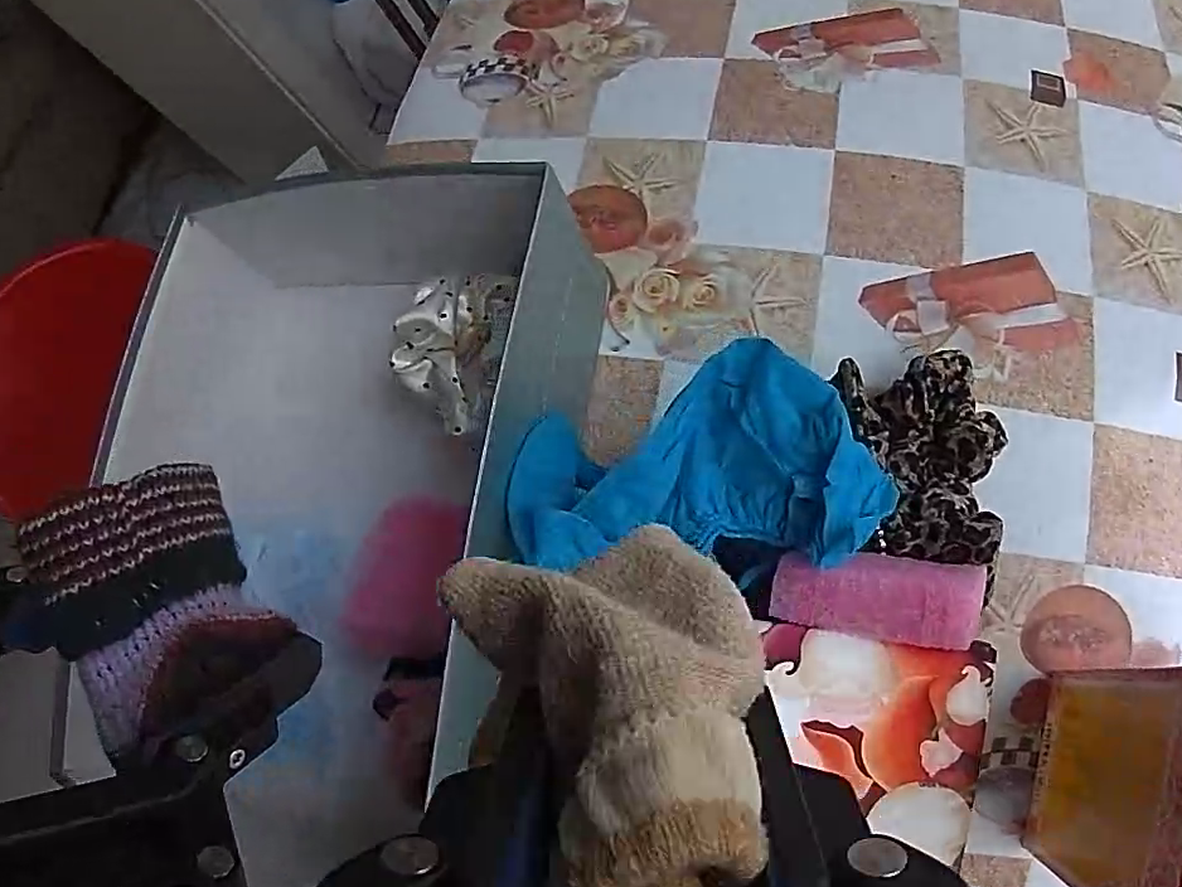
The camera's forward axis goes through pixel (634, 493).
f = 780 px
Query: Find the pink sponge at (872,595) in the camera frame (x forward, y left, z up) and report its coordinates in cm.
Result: (24.6, -7.4, -2.8)
